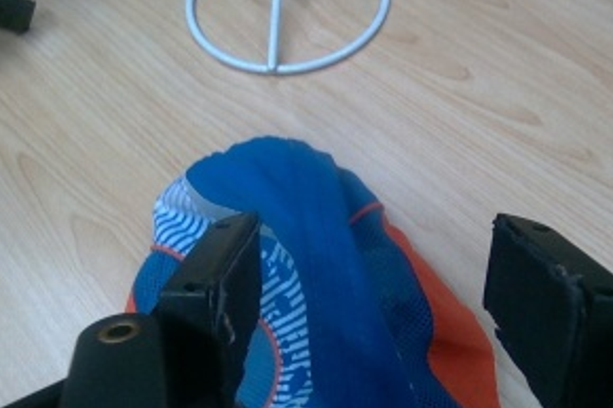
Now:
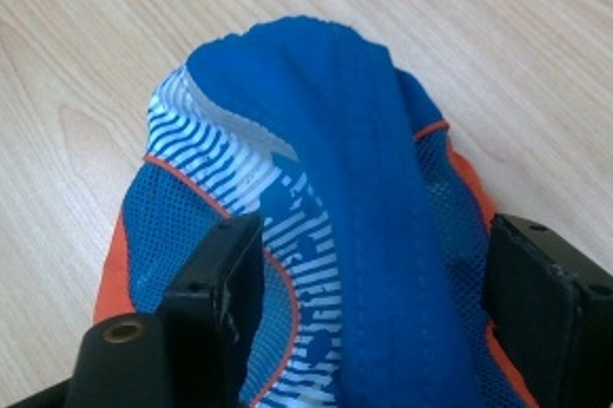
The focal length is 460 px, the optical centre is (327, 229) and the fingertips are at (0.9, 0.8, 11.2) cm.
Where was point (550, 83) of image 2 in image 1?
[460, 170]
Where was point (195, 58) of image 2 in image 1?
[192, 169]
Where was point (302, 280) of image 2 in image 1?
[281, 332]
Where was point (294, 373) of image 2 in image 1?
[280, 404]
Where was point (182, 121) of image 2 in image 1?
[181, 217]
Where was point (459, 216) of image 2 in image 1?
[395, 269]
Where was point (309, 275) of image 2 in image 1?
[286, 326]
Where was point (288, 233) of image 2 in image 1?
[268, 294]
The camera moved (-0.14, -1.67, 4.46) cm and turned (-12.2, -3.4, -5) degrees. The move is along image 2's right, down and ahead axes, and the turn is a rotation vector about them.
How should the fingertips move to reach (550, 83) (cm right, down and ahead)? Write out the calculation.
Match in image 1: (460, 170)
Lens distortion: small
With the camera's turn undone = (460, 170) rotated by (12.2, 3.4, 5) degrees = (507, 78)
Parallax in x = 507 - 550 = -43 px
Pixels from centre = 507 - 327 = 180 px
Depth = (focal length * move right - pixels from centre * move ahead) / parallax = (460 * (-0.14) - 180 * 4.46) / (-43) = (-64.4 - 802.8) / (-43) = -867.2 / (-43) = 20.2 cm
Right of the camera = (x - centre x) * depth / focal length = (550 - 327) * 20.2 / 460 = 9.8 cm
Down from the camera = (y - centre y) * depth / focal length = (83 - 229) * 20.2 / 460 = -6.4 cm
Offset = (right, down, depth) - fingertips = (9.8, -6.4, 20.2) - (0.9, 0.8, 11.2) = (8.9, -7.2, 9.0) cm
Between the fingers? no
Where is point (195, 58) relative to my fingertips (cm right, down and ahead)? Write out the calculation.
Match in image 1: (192, 169)
Lens distortion: small
With the camera's turn undone = (192, 169) rotated by (12.2, 3.4, 5) degrees = (225, 56)
Parallax in x = 225 - 195 = 30 px
Pixels from centre = 225 - 327 = -102 px
Depth = (focal length * move right - pixels from centre * move ahead) / parallax = (460 * (-0.14) - (-102) * 4.46) / 30 = (-64.4 - (-454.92)) / 30 = 390.52 / 30 = 13.0 cm
Right of the camera = (x - centre x) * depth / focal length = (195 - 327) * 13.0 / 460 = -3.7 cm
Down from the camera = (y - centre y) * depth / focal length = (58 - 229) * 13.0 / 460 = -4.8 cm
Offset = (right, down, depth) - fingertips = (-3.7, -4.8, 13.0) - (0.9, 0.8, 11.2) = (-4.6, -5.6, 1.8) cm
Between the fingers? no
